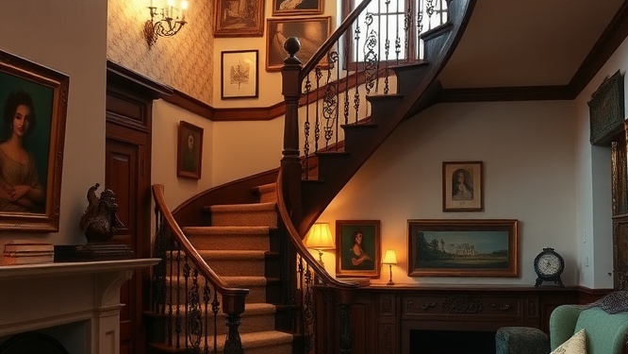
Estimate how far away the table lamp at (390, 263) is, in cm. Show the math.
Edge pixels: (390, 249), (390, 285)
Physical size: about 35.2 cm
Apparent size = 285 - 249 = 36 px
Focal length: about 720 px
Distance from the camera = focal length * physical size / apparent size = 720 * 35.2 / 36 = 704.0 cm
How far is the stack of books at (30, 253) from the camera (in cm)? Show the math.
Edge pixels: (0, 254), (54, 254)
Physical size: about 25.4 cm
Apparent size = 54 - 0 = 54 px
Distance from the camera = focal length * physical size / apparent size = 720 * 25.4 / 54 = 338.7 cm
